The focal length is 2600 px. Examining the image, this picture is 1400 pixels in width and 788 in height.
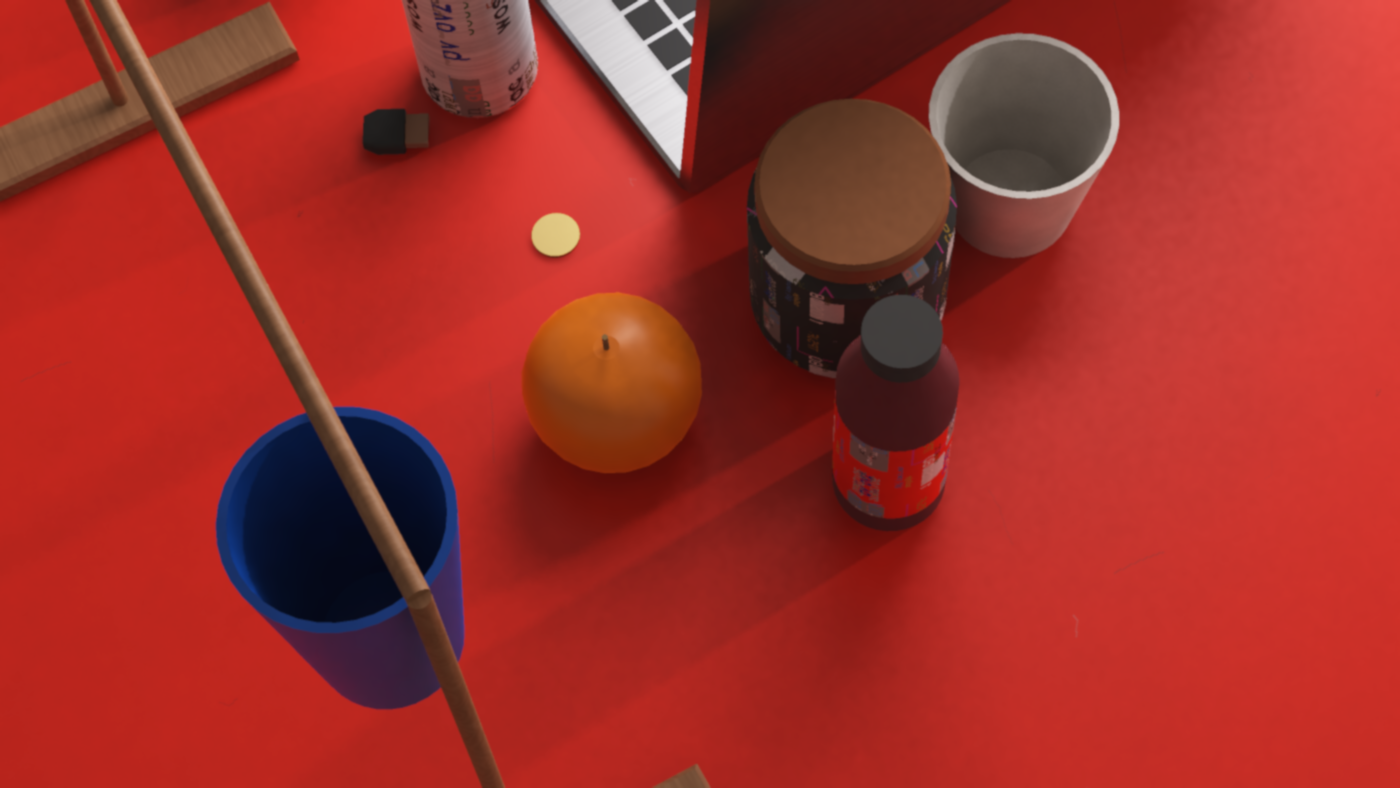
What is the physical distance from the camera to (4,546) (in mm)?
1092

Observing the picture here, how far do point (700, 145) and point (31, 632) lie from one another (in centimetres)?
34.4

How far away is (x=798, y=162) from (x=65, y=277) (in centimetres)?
33.7

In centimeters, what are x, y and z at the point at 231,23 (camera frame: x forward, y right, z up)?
(117.9, -21.2, 16.8)

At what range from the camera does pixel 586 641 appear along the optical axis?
1067mm

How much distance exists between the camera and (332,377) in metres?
1.12

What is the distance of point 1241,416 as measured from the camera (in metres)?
1.10

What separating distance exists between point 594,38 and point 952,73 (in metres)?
0.18

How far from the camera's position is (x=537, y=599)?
42.31 inches

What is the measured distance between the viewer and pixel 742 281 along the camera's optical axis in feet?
3.71

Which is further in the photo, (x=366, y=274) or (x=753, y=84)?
(x=366, y=274)

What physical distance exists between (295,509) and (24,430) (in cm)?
38.5

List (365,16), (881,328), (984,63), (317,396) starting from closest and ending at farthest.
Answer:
(317,396), (881,328), (984,63), (365,16)

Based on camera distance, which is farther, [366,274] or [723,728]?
[366,274]

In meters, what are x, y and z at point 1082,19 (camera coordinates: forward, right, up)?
(1.179, 0.173, 0.170)

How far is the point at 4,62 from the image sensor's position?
1.19 meters

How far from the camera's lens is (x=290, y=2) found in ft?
3.92

